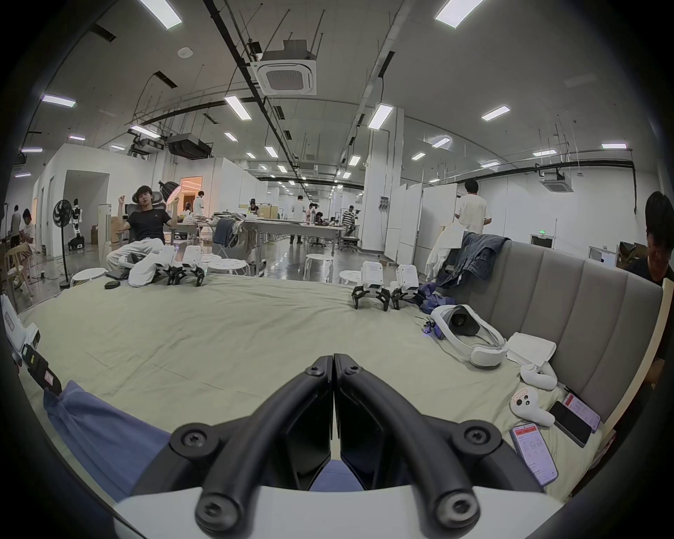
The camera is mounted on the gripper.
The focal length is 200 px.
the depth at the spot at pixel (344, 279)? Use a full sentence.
The spot at pixel (344, 279) appears at a camera distance of 4.4 feet.

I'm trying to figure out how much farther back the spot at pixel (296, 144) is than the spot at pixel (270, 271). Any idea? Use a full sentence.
Along the viewing axis, the spot at pixel (296, 144) lies beyond the spot at pixel (270, 271) by 11.9 feet.

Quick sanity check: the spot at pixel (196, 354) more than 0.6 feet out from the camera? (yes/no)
Yes.

